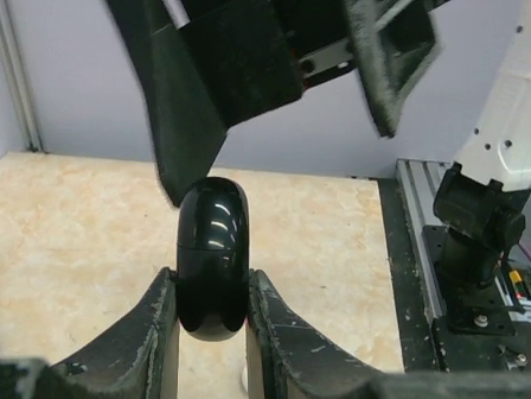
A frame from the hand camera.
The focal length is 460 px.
(1) I'm about to grab the black charging case. How wide is it?
Solution: About 0.019 meters across.
(2) What's the physical length of the black charging case?
Solution: 0.047 meters.
(3) Camera-to-black charging case range?
Solution: It's about 0.120 meters away.
